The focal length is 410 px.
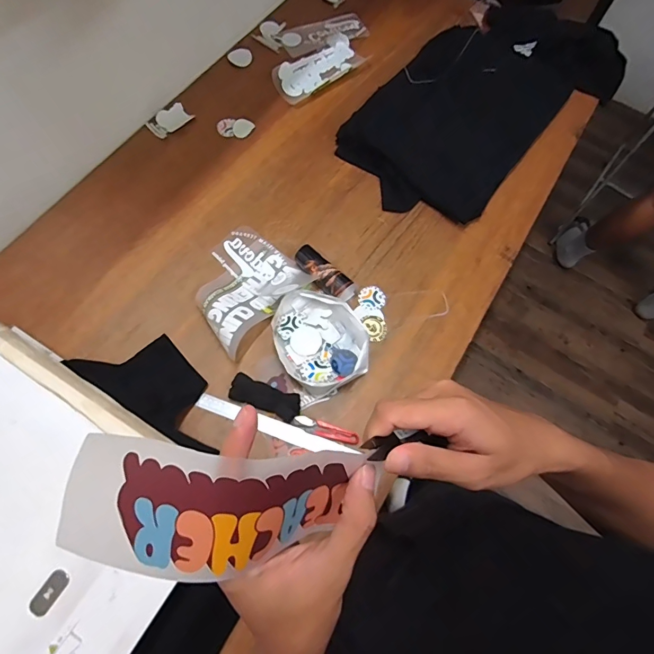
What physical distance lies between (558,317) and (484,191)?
1.030m

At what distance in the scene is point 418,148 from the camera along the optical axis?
3.036ft

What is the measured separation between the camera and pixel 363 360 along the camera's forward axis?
29.97 inches

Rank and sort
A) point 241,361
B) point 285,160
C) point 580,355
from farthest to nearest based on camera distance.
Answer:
1. point 580,355
2. point 285,160
3. point 241,361

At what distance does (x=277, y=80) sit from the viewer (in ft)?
3.462

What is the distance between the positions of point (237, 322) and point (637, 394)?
1678 mm

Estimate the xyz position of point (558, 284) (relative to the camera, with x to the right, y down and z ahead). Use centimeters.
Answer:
(101.9, -18.6, 180.4)

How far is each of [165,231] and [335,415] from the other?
0.531m

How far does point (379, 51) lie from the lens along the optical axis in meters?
1.122

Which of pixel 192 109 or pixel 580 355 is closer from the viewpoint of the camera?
pixel 192 109

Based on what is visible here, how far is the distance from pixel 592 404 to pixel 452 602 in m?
1.525

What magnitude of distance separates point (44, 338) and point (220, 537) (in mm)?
802

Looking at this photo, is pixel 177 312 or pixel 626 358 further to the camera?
pixel 626 358

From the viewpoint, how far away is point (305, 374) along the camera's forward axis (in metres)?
0.755

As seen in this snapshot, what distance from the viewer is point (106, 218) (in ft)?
2.967

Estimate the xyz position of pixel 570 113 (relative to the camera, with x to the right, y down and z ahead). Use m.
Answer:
(0.637, -0.558, 1.072)

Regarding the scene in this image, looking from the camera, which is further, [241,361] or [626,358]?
[626,358]

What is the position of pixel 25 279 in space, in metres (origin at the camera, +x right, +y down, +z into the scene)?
(-0.603, -0.095, 0.818)

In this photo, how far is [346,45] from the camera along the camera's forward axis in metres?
1.119

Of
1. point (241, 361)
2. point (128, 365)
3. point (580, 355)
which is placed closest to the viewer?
point (128, 365)

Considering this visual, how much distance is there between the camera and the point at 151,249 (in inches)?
33.70

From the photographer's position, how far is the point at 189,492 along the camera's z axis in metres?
0.189

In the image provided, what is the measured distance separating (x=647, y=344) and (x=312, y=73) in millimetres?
1699
